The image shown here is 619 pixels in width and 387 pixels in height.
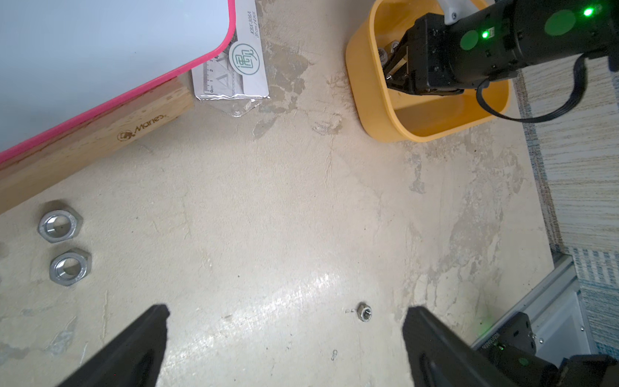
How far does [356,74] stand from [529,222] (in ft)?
1.482

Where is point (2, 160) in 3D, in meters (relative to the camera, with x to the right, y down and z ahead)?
(-0.187, -0.019, 0.135)

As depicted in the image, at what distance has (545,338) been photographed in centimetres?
50.4

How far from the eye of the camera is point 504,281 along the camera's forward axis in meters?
0.462

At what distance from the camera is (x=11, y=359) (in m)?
0.175

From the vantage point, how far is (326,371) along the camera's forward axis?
0.297 m

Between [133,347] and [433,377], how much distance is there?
0.096 metres

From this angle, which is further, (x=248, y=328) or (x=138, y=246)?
(x=248, y=328)

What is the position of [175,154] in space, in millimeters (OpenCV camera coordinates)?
(-128, -35, 226)

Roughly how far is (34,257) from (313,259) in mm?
246

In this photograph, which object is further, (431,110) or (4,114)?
(431,110)

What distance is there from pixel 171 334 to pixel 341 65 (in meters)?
0.334

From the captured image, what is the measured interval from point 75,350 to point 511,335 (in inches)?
22.98

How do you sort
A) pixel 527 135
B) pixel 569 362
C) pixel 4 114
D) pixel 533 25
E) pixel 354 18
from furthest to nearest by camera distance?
pixel 527 135
pixel 569 362
pixel 354 18
pixel 533 25
pixel 4 114

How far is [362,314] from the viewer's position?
0.315 m

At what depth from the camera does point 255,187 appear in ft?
0.857

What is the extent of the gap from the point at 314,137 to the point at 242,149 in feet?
0.292

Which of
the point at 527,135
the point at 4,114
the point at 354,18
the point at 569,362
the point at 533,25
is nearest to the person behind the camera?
the point at 4,114

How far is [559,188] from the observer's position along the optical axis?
546mm

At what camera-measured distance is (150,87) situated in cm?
17.2

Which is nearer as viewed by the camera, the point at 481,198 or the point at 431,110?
the point at 431,110

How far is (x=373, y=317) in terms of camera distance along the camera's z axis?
331 mm

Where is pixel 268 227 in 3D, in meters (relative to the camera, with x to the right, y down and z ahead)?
(-0.045, 0.034, 0.267)
